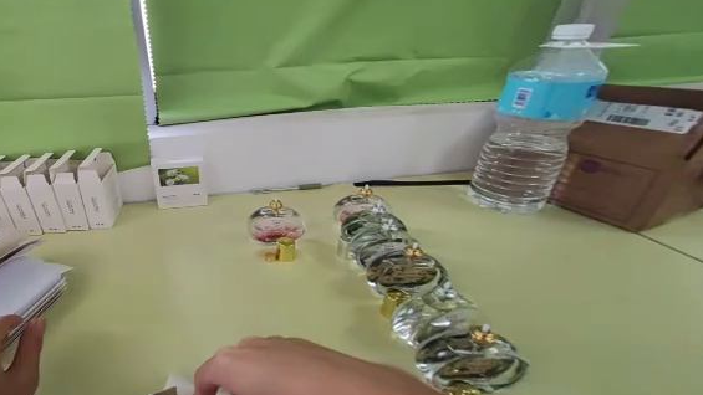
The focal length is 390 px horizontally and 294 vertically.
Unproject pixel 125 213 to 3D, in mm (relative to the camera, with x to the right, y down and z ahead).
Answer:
(-325, 44, 531)

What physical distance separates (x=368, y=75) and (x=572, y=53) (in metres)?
0.263

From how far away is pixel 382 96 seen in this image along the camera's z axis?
2.458 ft

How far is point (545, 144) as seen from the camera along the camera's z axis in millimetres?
638

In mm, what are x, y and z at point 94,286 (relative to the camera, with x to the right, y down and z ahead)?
(-276, 142, 395)

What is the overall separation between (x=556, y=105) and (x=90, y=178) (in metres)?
0.579

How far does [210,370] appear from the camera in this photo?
265 mm

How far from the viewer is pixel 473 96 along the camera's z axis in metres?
0.821

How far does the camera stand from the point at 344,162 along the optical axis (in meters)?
0.684

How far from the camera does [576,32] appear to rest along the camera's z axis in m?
0.539

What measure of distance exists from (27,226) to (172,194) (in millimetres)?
217

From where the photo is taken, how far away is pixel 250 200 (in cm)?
62.2

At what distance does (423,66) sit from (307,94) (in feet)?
0.706

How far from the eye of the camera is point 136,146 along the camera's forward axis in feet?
1.630

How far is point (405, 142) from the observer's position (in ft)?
2.362

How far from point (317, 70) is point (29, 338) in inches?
24.53

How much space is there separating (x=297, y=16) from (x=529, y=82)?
0.329m

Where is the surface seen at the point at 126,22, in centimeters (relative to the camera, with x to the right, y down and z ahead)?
(-26.4, -29.1, 39.9)
